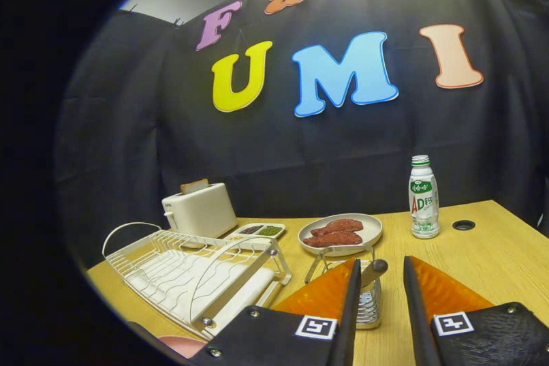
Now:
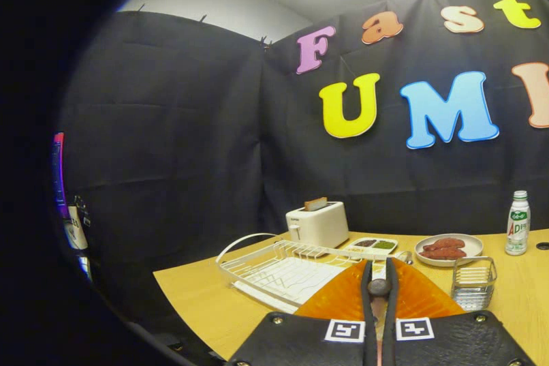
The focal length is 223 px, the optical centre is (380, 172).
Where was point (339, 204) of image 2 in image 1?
[219, 186]
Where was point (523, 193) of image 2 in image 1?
[423, 158]
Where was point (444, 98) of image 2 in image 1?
[338, 60]
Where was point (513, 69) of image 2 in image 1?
[422, 30]
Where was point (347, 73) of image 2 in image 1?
[242, 44]
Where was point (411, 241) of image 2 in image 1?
[300, 225]
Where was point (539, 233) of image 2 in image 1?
[454, 209]
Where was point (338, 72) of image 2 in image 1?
[234, 44]
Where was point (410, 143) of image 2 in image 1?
[298, 111]
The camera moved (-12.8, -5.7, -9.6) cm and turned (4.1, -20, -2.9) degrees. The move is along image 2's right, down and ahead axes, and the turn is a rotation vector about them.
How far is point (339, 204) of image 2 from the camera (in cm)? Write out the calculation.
Same point in image 1: (219, 186)
Lens distortion: too large to triangulate
Estimated depth ≈ 77.3 cm
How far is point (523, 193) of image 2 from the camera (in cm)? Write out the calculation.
Same point in image 1: (423, 158)
Lens distortion: too large to triangulate
Estimated depth ≈ 48.2 cm
